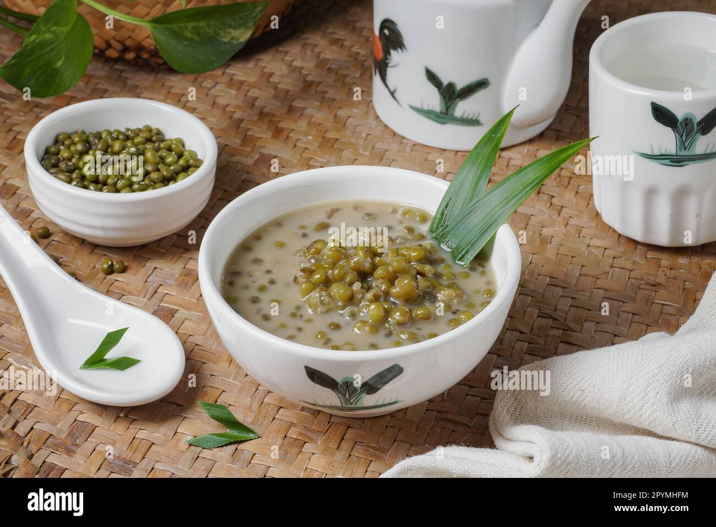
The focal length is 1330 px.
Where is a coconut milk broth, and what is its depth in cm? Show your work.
Position in the image: (334, 328)
Opposite edges: (224, 272), (494, 285)
Apparent size = √((494 − 224)² + (285 − 272)²) = 270 px
Real size ≈ 10.6 cm
Distance from the camera = focal length × real size ÷ apparent size = 1330 × 10.6 ÷ 270 = 52.2 cm
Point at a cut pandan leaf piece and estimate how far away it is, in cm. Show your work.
Position in the image: (500, 204)
Opposite edges: (449, 247), (594, 138)
Apparent size = √((594 − 449)² + (247 − 138)²) = 181 px
Real size ≈ 7.2 cm
Distance from the camera = focal length × real size ÷ apparent size = 1330 × 7.2 ÷ 181 = 52.9 cm
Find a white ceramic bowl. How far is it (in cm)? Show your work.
Position in the image: (299, 358)
Opposite edges: (202, 243), (486, 350)
Apparent size = √((486 − 202)² + (350 − 243)²) = 303 px
Real size ≈ 11.2 cm
Distance from the camera = focal length × real size ÷ apparent size = 1330 × 11.2 ÷ 303 = 49.2 cm
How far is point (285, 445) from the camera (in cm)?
51.3
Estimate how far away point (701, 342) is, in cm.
50.9
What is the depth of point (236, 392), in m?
0.534
